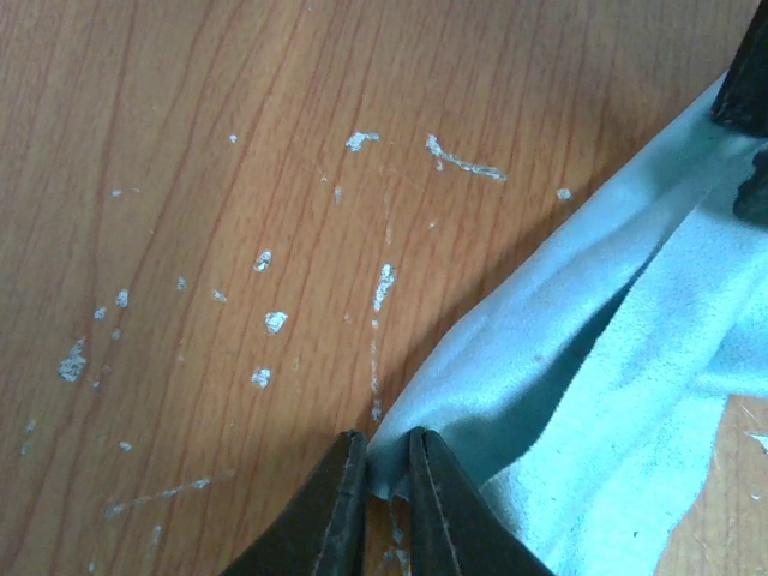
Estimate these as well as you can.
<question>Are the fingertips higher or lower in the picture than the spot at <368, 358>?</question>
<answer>Lower.</answer>
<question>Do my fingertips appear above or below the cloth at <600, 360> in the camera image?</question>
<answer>Below.</answer>
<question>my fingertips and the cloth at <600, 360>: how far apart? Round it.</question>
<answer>5 centimeters.</answer>
